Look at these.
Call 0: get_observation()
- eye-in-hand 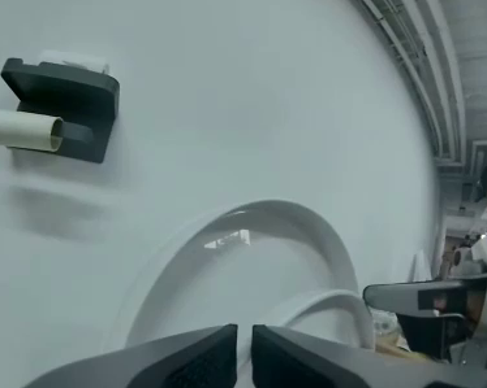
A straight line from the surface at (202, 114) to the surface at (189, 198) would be 16.6 centimeters long.
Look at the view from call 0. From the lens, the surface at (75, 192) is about 25.1 centimeters away.
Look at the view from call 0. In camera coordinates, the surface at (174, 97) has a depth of 35.0 centimeters.
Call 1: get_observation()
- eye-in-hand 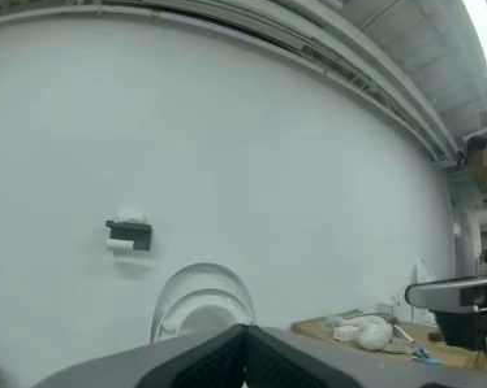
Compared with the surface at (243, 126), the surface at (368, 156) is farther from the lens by 48.7 centimeters.
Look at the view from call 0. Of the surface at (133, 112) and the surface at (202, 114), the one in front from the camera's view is the surface at (133, 112).
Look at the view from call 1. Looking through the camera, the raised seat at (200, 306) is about 55.8 centimeters away.
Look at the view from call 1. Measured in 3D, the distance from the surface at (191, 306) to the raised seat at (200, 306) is 3.4 centimeters.
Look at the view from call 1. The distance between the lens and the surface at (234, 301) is 57.0 centimeters.
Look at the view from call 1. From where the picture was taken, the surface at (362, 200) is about 139.5 centimeters away.
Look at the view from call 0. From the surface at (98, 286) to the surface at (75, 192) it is 15.5 centimeters.
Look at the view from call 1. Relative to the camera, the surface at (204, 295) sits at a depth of 56.6 centimeters.
